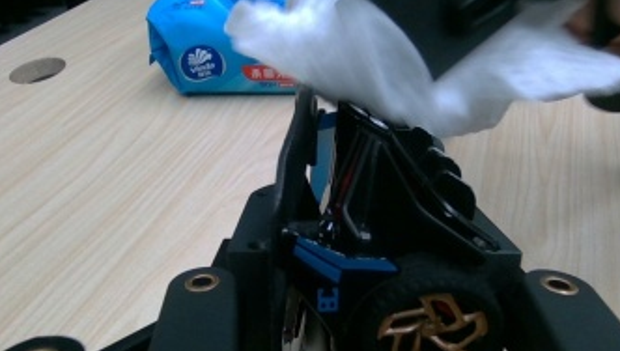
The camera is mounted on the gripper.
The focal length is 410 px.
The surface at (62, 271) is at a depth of 227 mm.
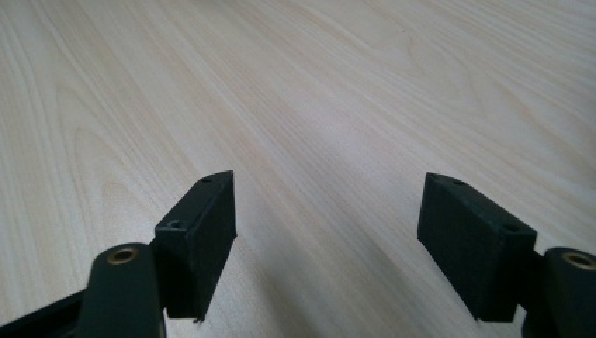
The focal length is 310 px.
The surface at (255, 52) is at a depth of 185 mm.
